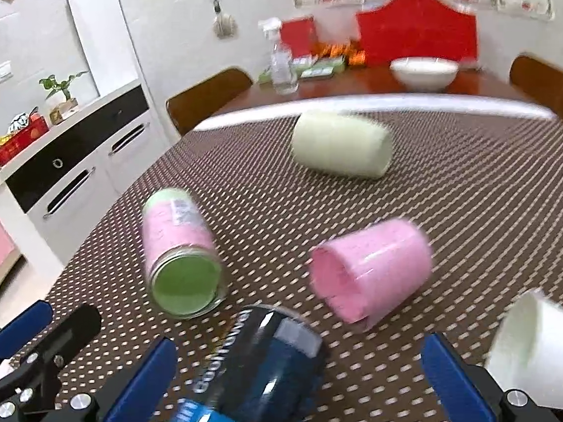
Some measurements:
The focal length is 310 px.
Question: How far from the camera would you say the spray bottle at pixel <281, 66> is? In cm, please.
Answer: About 71.5 cm

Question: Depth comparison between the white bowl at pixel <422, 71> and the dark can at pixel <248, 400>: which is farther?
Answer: The white bowl

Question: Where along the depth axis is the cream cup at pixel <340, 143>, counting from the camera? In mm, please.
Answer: About 325 mm

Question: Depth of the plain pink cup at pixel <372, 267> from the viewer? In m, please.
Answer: About 0.184 m

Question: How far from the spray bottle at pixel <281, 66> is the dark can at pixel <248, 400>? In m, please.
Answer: About 0.813 m

